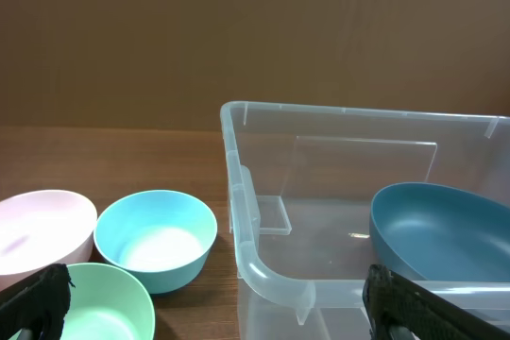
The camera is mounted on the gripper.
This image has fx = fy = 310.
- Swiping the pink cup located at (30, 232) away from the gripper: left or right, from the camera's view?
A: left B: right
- A
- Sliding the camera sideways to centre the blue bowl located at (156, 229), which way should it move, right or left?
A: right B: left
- B
